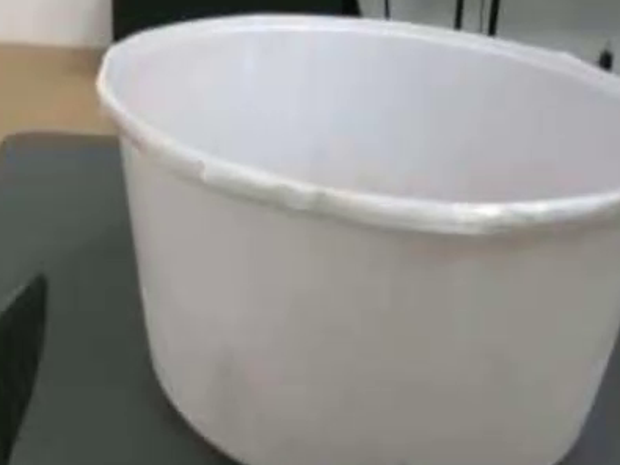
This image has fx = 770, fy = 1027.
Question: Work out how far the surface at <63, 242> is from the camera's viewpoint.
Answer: 42.0 centimetres

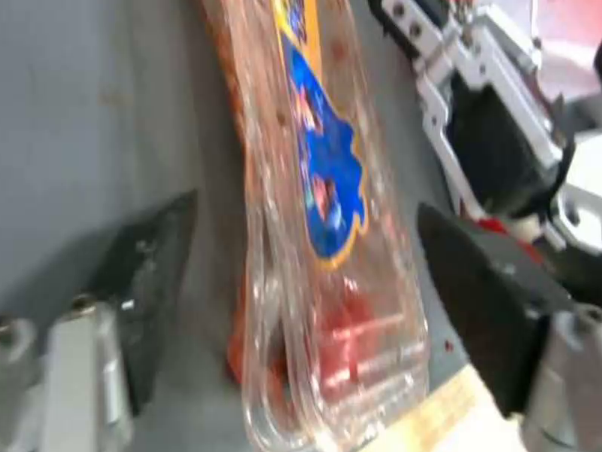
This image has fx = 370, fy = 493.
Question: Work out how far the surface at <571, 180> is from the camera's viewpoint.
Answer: 15.2 centimetres

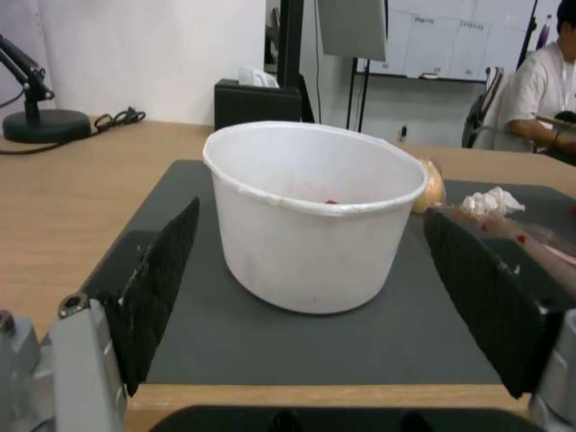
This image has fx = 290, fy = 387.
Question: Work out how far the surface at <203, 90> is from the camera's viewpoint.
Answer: 78.0 centimetres

